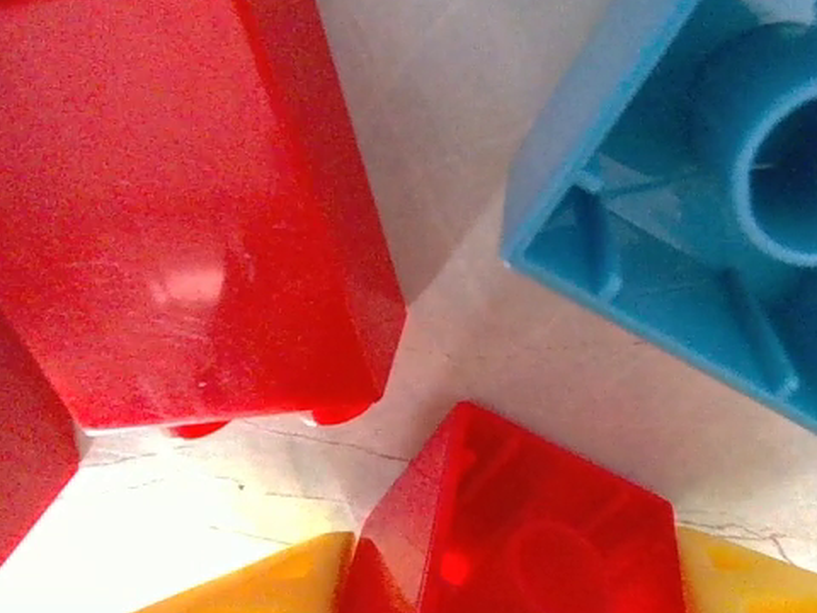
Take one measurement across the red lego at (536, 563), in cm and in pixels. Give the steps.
Actual size ≈ 3.9 cm
Opposite edges: (351, 563), (678, 563)
Apparent size = 678 − 351 = 327 px
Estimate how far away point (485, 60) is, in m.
0.060
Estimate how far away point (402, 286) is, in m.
0.073
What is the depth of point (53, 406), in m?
0.082
